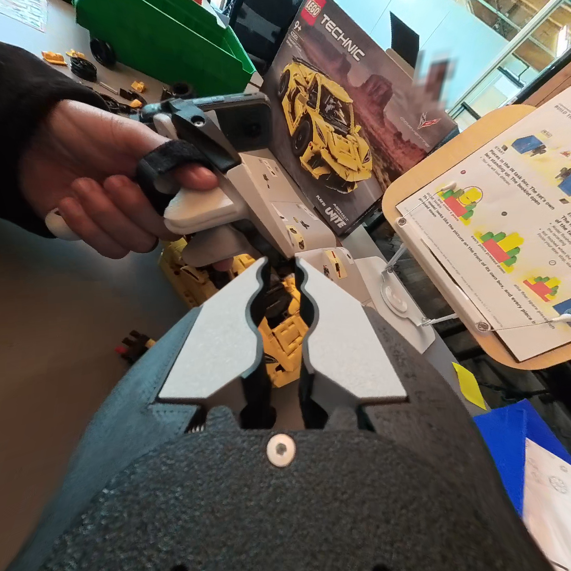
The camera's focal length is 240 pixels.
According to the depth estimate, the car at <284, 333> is 10 inches from the camera.
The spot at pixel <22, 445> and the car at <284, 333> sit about 8 inches from each other.
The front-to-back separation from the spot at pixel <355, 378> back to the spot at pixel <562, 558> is 7 inches.
